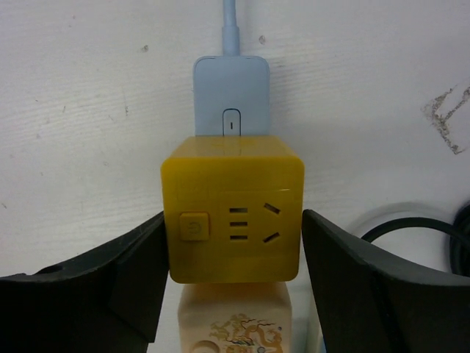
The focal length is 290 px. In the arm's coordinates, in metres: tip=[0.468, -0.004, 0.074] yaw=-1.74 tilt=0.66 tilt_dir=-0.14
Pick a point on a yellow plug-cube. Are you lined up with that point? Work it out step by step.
Yellow plug-cube: pixel (233, 187)
Spot straight below the gripper: (238, 215)
Error right in the picture ~ -0.001 m
Error up in the picture ~ 0.022 m
Picture right, in the arm's axes = (cos(yaw), sin(yaw)) = (cos(-1.74), sin(-1.74)) = (-0.168, -0.986)
Picture up, in the arm's axes = (-sin(yaw), cos(yaw)) = (0.986, -0.168)
Move = error right * picture right + error up * picture up = -0.001 * (-0.168, -0.986) + 0.022 * (0.986, -0.168) = (0.022, -0.003) m
New position = tip + move = (0.468, -0.004) + (0.022, -0.003) = (0.490, -0.007) m
Distance to move = sqrt(0.022**2 + (-0.003)**2) = 0.022 m
Lined up (within 0.02 m)? 0.022 >= 0.02, so no
